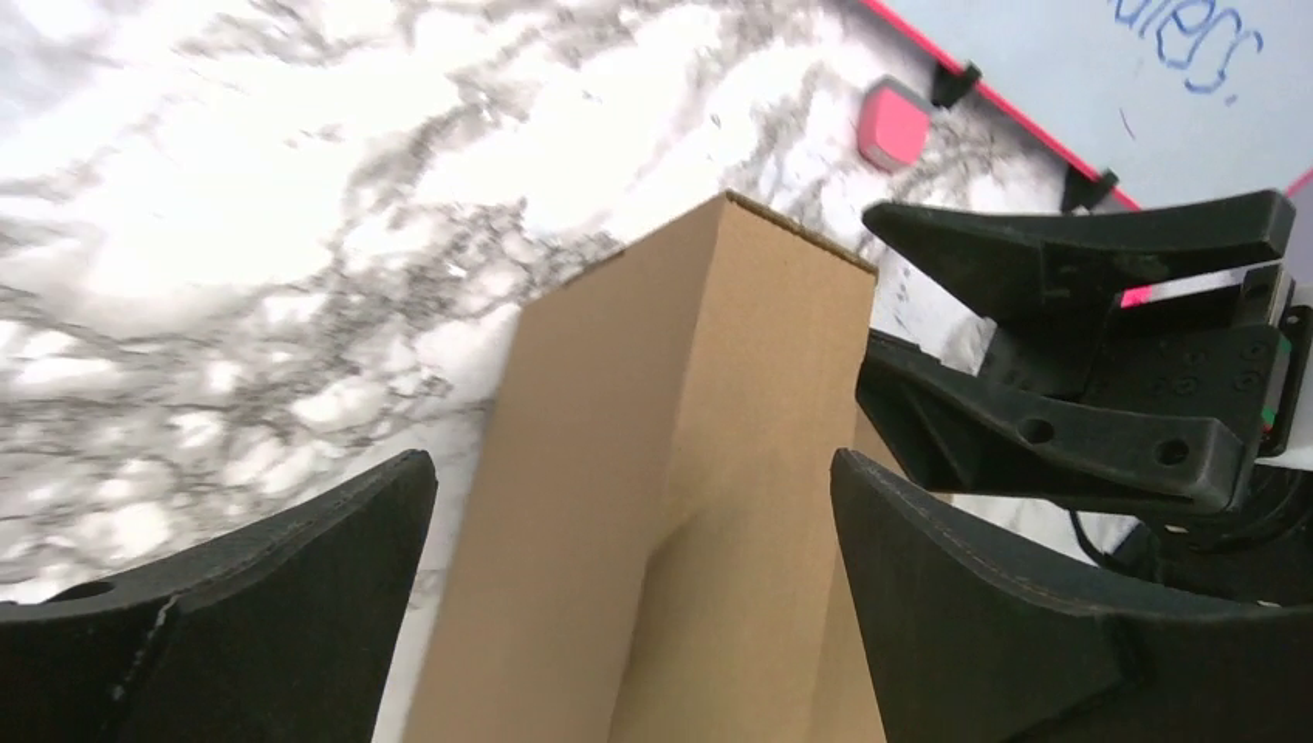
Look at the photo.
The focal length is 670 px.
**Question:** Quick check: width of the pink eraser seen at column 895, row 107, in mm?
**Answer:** About 50mm across.

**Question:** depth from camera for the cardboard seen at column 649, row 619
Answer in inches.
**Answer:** It's about 6.4in away.

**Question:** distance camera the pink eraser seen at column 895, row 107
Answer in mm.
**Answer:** About 443mm from the camera.

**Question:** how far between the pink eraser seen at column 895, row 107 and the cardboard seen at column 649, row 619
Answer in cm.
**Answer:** 40.0cm or so.

